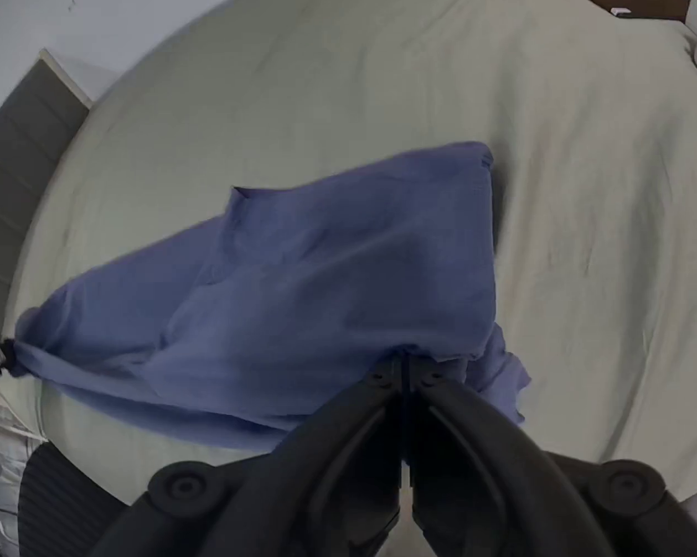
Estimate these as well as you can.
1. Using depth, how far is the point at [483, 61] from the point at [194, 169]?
That's roughly 30.6 centimeters.
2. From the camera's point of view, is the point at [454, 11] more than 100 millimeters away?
yes
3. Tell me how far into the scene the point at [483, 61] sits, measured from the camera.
The depth is 21.2 centimeters.
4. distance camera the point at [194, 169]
Looks like 29.8 centimeters.
